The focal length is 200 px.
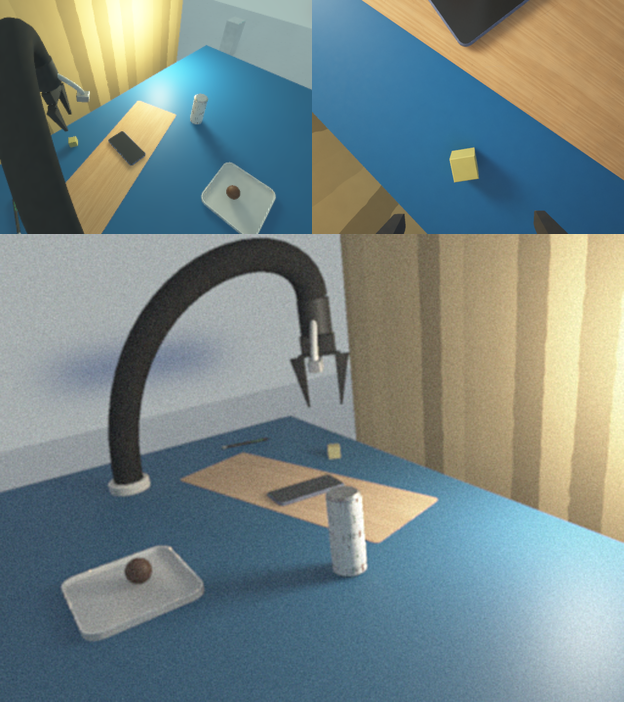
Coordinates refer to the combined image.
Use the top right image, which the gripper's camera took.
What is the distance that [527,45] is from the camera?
218mm

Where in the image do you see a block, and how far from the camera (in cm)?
(464, 164), 21.4 cm

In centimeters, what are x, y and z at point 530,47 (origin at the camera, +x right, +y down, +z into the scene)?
(7.0, -7.8, 21.8)

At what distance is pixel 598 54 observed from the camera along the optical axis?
218 mm

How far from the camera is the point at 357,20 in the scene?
0.717ft

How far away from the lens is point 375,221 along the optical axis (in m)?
0.509

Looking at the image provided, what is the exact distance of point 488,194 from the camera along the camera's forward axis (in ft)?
0.820

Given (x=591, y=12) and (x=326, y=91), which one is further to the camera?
(x=326, y=91)

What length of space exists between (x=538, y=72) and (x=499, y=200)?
165mm

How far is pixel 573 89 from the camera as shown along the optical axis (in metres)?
0.224

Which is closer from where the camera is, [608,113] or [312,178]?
[608,113]

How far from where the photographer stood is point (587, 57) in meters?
0.218

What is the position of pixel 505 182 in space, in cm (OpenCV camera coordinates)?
(4.8, 8.3, 24.7)

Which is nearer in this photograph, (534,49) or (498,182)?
(534,49)

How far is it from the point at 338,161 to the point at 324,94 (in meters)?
0.386

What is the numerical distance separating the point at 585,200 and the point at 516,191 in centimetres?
8.8

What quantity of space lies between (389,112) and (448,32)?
11.6 cm

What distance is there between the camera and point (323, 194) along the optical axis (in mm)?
444
